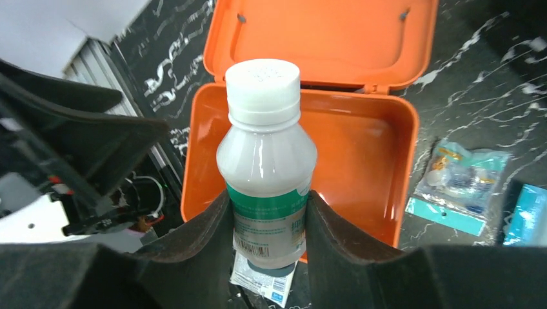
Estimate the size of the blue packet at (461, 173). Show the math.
Physical span ≈ 6.9 cm
Endpoints: (447, 207), (472, 150)
Span in pixels = √((472 − 447)² + (207 − 150)²) = 62 px
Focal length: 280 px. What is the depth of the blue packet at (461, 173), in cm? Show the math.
Distance from the camera = focal length × physical span ÷ span in pixels = 280 × 6.9 ÷ 62 = 31.2 cm
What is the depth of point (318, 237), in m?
0.092
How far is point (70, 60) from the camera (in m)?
0.533
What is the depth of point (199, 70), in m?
0.440
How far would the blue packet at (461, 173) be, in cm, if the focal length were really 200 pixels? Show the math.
Distance from the camera = focal length × physical span ÷ span in pixels = 200 × 6.9 ÷ 62 = 22.3 cm
